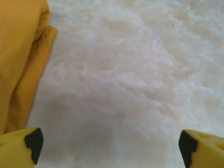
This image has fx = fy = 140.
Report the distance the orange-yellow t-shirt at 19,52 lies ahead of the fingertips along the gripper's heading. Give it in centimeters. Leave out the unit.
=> 7.4
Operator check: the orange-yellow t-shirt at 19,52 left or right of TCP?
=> left
